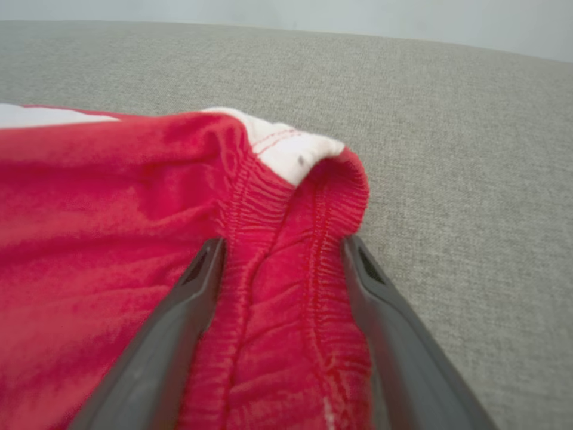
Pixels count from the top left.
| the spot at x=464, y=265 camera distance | 10 cm |
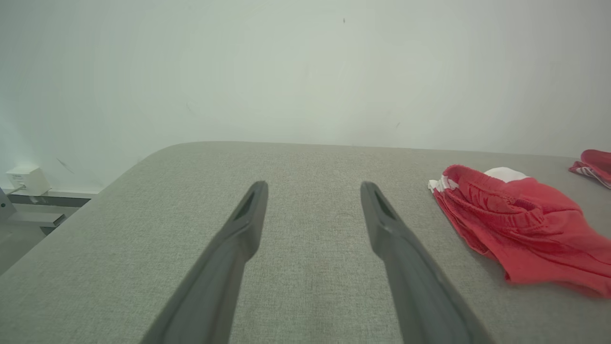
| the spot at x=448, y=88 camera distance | 61 cm |
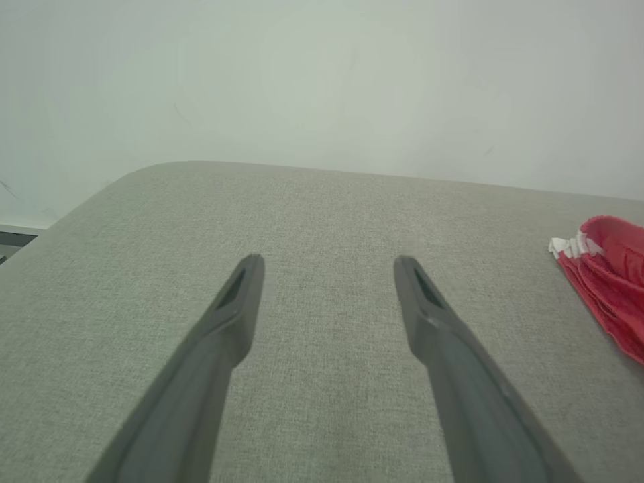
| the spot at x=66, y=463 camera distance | 15 cm |
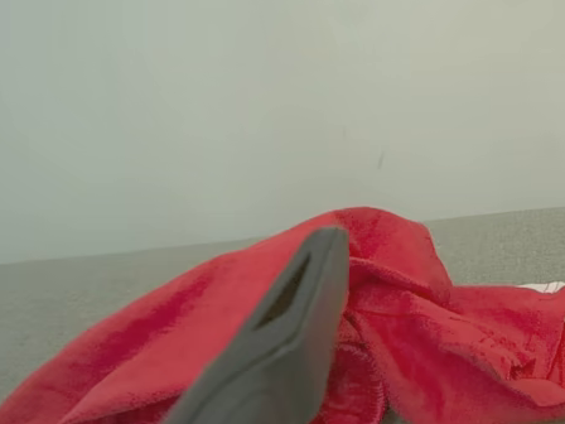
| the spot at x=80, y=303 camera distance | 50 cm |
